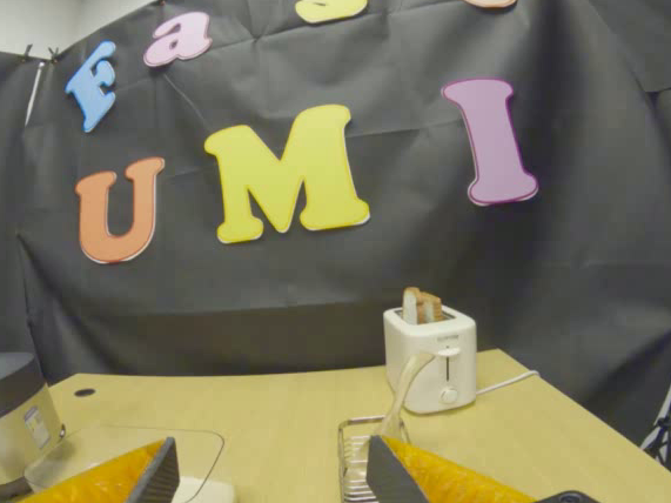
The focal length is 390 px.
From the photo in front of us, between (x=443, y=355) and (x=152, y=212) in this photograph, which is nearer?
(x=443, y=355)

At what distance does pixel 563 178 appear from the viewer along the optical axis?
2.336 feet

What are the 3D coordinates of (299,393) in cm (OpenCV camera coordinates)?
(-6.4, 30.8, 70.0)

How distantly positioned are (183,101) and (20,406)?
91.8 cm

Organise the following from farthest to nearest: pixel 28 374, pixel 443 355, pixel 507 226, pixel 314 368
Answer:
pixel 314 368, pixel 507 226, pixel 443 355, pixel 28 374

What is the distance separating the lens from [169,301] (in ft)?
2.929

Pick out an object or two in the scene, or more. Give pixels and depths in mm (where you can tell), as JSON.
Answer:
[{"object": "white toaster", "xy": [417, 339], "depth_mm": 560}, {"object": "chopstick holder", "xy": [357, 463]}, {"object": "clear mat", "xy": [105, 451]}]

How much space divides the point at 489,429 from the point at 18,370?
65.5cm

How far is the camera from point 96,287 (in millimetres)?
936

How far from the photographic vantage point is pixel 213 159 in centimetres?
89.6

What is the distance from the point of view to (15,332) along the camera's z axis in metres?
0.930

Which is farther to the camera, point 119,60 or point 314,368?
point 119,60

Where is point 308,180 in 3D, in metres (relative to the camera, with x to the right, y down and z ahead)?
(-0.054, -0.177, 0.830)

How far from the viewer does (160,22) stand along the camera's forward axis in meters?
0.990

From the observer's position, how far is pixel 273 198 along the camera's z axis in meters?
0.849

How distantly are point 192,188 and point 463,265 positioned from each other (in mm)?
664

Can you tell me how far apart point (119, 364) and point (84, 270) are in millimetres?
336

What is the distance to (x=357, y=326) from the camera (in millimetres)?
817
